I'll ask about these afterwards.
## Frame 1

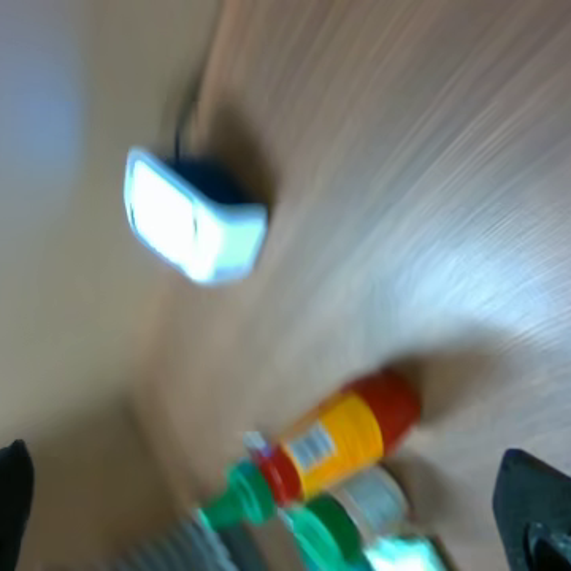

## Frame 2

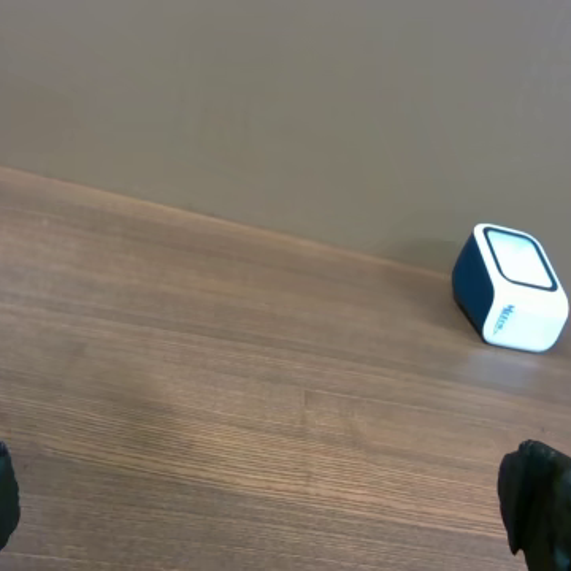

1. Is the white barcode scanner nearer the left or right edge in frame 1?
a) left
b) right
a
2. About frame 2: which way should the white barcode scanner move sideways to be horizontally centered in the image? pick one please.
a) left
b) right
a
